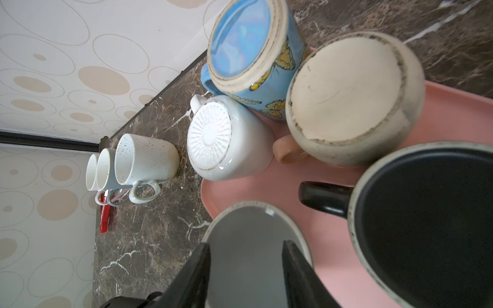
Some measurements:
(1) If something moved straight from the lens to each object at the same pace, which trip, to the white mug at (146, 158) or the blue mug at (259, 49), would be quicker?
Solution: the blue mug
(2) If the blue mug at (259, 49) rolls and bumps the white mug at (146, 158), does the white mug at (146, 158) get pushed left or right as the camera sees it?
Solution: left
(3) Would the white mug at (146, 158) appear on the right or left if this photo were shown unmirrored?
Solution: left
